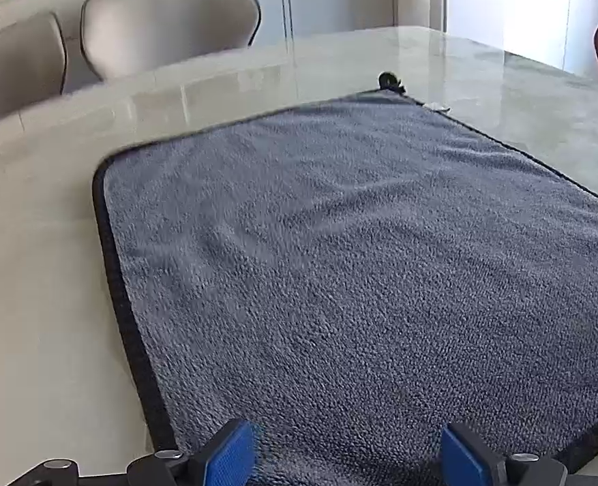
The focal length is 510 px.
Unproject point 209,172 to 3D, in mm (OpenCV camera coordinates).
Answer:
(-62, -50, 352)

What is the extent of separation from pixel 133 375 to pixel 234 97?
15.57 inches

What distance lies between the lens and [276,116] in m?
0.438

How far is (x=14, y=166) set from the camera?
46.4 centimetres

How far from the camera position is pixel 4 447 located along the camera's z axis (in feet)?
0.587

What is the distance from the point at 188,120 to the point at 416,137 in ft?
0.753

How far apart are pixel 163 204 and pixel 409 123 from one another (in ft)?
0.676

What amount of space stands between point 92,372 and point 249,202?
0.140 metres

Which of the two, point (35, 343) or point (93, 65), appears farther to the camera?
point (93, 65)

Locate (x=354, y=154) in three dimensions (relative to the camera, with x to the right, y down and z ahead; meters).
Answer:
(0.038, -0.063, 0.354)

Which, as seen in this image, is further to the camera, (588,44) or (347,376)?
(588,44)

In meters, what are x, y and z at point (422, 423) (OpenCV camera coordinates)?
(0.043, 0.062, 0.165)

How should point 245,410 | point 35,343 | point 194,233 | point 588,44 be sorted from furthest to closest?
point 588,44
point 194,233
point 35,343
point 245,410

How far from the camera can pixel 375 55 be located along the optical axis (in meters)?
0.655

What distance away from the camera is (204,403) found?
18.2 centimetres

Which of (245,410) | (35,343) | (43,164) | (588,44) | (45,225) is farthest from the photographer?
(588,44)

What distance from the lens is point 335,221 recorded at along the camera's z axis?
0.918ft

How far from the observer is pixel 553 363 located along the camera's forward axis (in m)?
0.180

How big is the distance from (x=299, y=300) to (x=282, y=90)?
0.362 meters

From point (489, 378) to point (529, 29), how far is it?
1.910 m

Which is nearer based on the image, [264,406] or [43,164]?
[264,406]

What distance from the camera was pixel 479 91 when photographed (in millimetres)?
495

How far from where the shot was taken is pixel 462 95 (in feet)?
1.602
